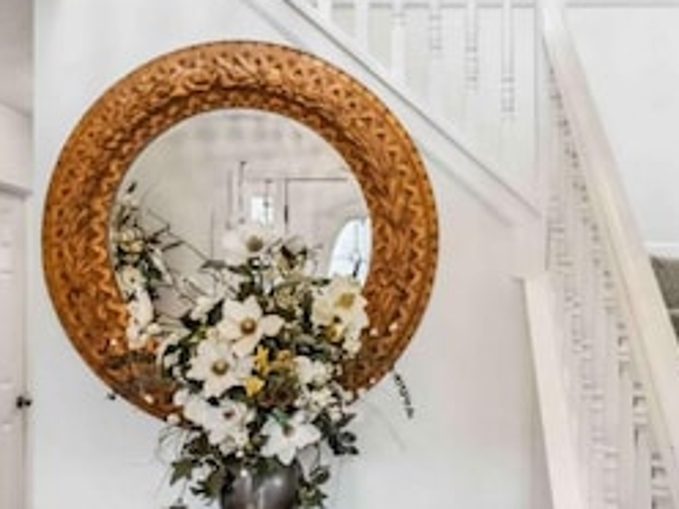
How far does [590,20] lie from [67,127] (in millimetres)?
2269

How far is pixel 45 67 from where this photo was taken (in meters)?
2.82

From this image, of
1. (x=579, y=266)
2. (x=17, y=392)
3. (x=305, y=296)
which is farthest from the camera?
(x=17, y=392)

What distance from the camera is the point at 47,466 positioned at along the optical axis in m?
2.75

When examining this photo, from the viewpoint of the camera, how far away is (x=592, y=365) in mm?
1906

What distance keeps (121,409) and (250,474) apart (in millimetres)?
537

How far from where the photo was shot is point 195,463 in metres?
2.43

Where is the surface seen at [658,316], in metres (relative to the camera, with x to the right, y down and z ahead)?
(0.50, 0.10, 1.48)

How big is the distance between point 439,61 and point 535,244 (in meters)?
0.60

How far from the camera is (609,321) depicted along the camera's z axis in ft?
5.79

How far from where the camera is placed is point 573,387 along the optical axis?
2109mm

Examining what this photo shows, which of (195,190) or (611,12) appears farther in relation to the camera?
(611,12)

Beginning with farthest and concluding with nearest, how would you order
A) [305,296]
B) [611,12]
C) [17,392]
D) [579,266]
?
[17,392]
[611,12]
[305,296]
[579,266]

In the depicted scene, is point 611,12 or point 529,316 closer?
point 529,316

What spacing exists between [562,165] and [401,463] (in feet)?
3.17

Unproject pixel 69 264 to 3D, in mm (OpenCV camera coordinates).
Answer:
(-722, 32, 2703)

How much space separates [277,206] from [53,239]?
0.62 m

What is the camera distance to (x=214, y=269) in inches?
98.9

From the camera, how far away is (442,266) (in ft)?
8.96

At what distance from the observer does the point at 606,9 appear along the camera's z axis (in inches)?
159

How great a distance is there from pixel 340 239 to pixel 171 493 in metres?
0.86

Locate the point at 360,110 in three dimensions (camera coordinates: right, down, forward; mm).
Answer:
(61, -387, 2704)

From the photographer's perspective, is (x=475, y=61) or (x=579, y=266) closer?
(x=579, y=266)
